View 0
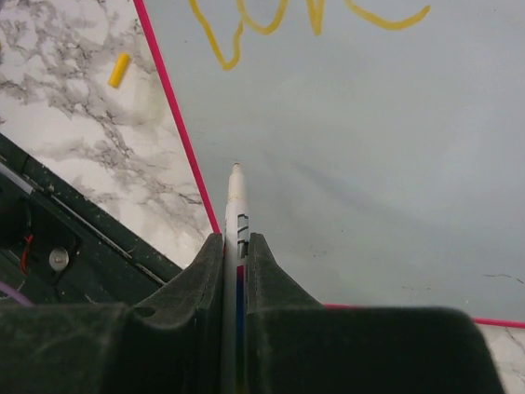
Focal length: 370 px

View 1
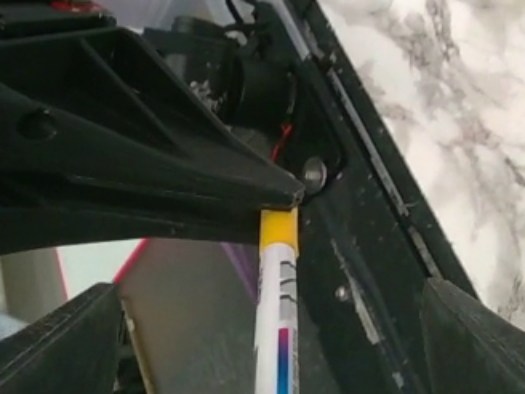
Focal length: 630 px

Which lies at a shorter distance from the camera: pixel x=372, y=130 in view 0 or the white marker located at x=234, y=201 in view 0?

The white marker located at x=234, y=201 in view 0 is the nearer one.

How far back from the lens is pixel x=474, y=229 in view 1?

40cm, roughly.

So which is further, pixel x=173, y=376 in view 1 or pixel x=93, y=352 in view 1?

Pixel x=173, y=376 in view 1 is the more distant one.

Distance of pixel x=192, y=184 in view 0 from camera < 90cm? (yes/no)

yes

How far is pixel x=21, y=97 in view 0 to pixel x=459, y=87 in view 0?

Straight line: 54cm.

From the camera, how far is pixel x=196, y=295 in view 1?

The depth is 69cm.

